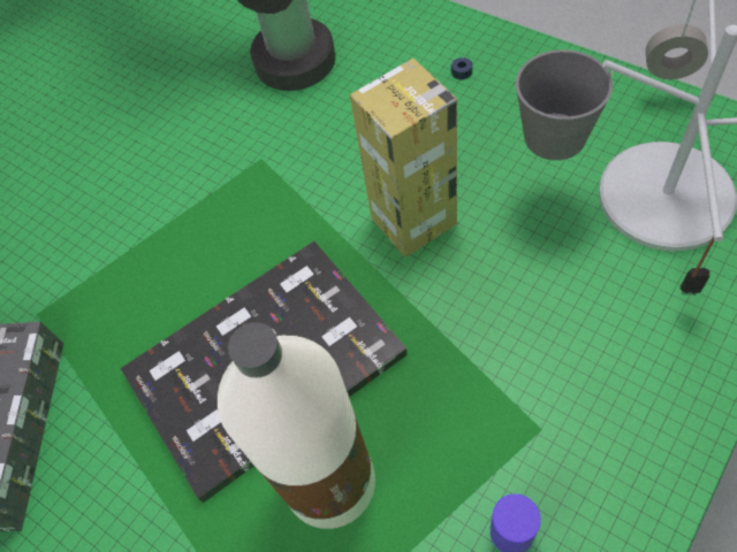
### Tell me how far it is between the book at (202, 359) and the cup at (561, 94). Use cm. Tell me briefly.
That's roughly 45.9 centimetres.

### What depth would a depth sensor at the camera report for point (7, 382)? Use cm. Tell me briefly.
Close to 73.9 centimetres.

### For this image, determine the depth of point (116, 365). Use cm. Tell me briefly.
The depth is 79.9 centimetres.

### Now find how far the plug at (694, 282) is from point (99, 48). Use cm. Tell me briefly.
Roughly 85.3 centimetres in a straight line.

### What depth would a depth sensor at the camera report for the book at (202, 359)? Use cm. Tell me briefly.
It's roughly 77.1 centimetres from the lens.

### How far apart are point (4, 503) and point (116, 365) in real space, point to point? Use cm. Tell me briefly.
~17.3 centimetres

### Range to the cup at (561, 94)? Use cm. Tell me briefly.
The camera is 74.8 centimetres from the cup at (561, 94).

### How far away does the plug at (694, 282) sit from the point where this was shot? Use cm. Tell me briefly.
Somewhere near 70.3 centimetres.

